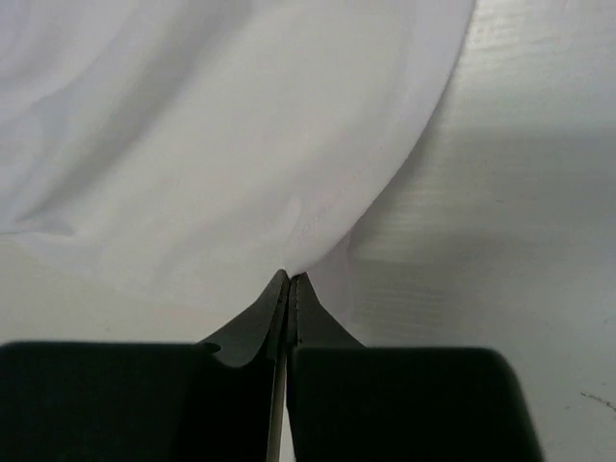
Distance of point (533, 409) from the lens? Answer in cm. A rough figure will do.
About 17 centimeters

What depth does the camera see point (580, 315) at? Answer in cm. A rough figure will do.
About 15 centimeters

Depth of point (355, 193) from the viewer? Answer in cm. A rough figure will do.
About 17 centimeters

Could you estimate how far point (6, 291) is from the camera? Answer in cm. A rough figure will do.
About 29 centimeters

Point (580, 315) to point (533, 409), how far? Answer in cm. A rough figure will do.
About 5 centimeters

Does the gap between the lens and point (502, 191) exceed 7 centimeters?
Yes

